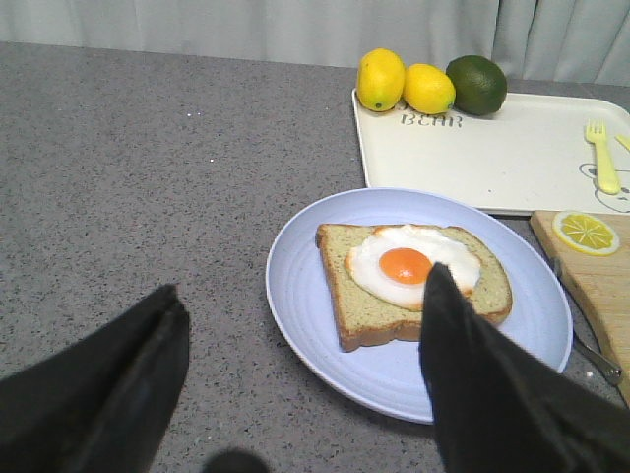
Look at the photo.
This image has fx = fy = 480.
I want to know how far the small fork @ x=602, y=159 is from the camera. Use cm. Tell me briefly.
Estimated at 56.3 centimetres.
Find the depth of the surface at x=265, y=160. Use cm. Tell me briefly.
Somewhere near 52.6 centimetres.
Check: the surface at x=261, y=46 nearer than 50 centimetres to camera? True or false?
False
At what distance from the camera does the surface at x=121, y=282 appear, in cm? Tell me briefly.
Maybe 37.8 centimetres.
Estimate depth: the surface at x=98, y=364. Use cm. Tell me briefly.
Roughly 7.5 centimetres.
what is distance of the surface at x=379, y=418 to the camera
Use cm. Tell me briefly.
It's 30.9 centimetres away.
